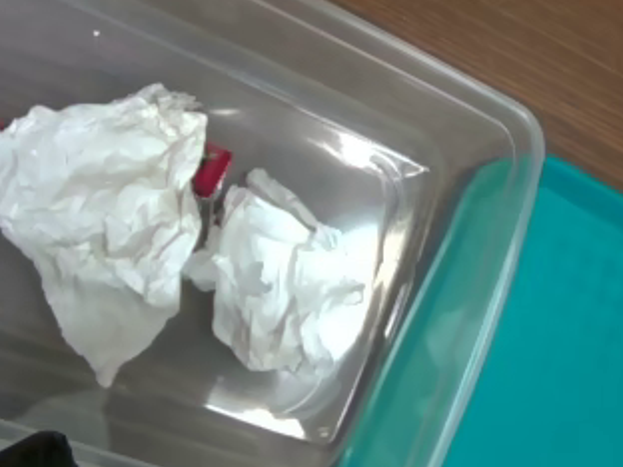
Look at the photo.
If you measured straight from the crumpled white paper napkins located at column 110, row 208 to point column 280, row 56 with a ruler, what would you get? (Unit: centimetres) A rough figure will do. 11 cm.
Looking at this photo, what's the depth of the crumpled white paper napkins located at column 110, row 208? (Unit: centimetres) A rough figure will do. 29 cm.
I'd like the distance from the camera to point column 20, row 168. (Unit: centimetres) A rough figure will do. 28 cm.
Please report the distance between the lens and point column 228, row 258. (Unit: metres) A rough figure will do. 0.29 m.
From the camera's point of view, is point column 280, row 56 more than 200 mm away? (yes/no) Yes.
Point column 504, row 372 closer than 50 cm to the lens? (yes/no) Yes.
